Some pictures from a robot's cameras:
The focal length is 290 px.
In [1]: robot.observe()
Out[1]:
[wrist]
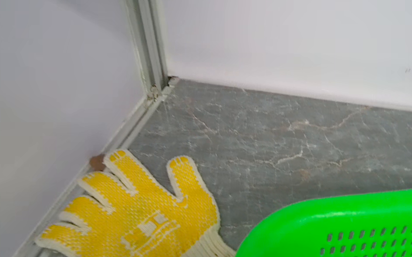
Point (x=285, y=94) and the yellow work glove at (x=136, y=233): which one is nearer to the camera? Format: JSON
{"answer": "yellow work glove at (x=136, y=233)"}

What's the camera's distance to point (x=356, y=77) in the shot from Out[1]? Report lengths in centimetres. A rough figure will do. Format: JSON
{"answer_cm": 45}

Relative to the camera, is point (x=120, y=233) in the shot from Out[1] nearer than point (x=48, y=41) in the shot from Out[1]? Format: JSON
{"answer": true}

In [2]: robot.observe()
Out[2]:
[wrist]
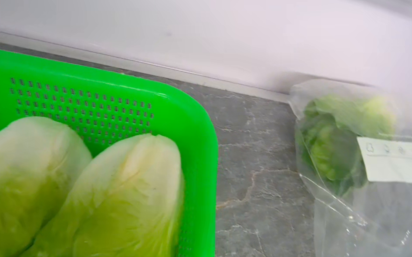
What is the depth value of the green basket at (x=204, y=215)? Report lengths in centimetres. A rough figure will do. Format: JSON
{"answer_cm": 25}

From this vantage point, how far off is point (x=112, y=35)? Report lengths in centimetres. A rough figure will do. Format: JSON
{"answer_cm": 47}

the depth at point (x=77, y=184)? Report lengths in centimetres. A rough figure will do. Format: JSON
{"answer_cm": 27}

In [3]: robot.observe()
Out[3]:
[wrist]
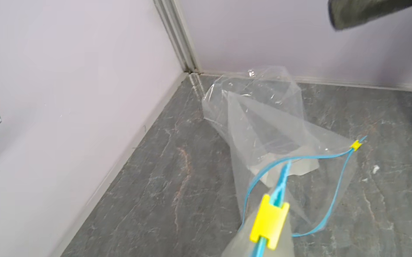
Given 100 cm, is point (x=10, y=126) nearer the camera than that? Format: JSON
{"answer": true}

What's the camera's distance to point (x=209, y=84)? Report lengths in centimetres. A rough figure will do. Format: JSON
{"answer_cm": 73}

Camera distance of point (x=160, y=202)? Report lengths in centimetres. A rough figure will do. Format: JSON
{"answer_cm": 53}

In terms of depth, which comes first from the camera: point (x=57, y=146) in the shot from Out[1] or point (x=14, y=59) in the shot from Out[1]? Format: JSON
{"answer": "point (x=14, y=59) in the shot from Out[1]"}

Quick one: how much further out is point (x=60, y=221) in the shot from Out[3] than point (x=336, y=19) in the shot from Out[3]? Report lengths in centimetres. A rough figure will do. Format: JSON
{"answer_cm": 44}

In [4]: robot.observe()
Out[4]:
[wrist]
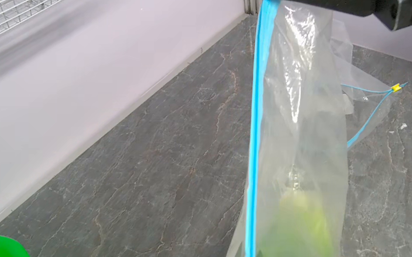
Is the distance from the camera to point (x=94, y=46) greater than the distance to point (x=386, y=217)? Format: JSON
{"answer": true}

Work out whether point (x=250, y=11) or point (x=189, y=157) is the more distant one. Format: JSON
{"answer": "point (x=250, y=11)"}

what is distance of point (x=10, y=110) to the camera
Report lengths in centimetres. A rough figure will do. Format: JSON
{"answer_cm": 53}

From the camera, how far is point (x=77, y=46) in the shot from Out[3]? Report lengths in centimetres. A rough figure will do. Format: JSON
{"answer_cm": 58}

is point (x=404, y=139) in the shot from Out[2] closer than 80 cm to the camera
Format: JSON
{"answer": true}

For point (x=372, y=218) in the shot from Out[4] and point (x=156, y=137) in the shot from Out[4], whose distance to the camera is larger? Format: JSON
{"answer": "point (x=156, y=137) in the shot from Out[4]"}

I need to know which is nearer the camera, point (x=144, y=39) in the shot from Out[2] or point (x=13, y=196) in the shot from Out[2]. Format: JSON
{"answer": "point (x=13, y=196) in the shot from Out[2]"}

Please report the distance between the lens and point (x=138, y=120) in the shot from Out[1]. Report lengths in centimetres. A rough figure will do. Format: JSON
{"answer_cm": 44}

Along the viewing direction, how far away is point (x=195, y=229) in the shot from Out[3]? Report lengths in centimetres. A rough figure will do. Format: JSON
{"answer_cm": 47}

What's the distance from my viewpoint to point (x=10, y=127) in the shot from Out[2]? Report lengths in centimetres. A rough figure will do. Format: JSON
{"answer_cm": 28}

